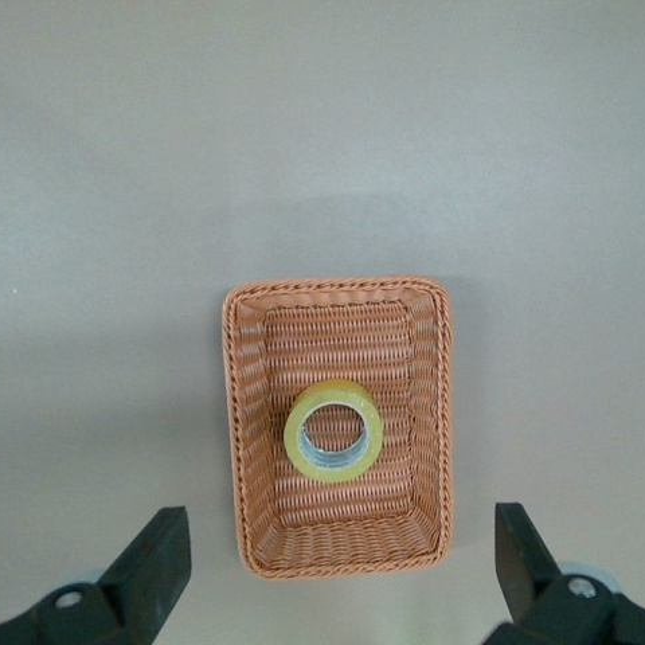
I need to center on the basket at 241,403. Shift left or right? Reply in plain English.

To center on the basket at 241,403, the arm must translate left.

